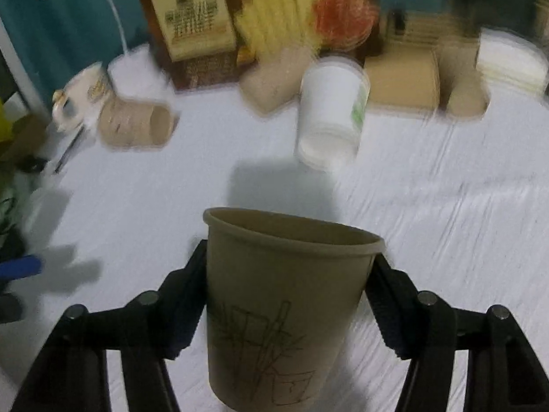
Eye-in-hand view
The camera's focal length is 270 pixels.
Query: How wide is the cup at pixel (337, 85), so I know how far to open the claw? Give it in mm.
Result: 60
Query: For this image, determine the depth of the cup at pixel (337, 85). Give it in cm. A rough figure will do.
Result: 23
